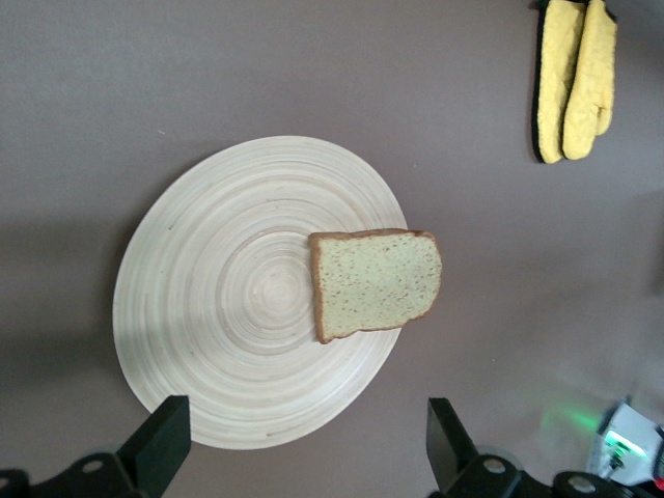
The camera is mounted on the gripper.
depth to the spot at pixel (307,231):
40.0cm
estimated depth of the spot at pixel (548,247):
68.5cm
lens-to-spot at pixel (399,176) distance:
46.9cm
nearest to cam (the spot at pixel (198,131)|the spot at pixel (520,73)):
the spot at pixel (198,131)
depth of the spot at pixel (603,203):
77.7cm
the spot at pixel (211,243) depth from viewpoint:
34.4cm
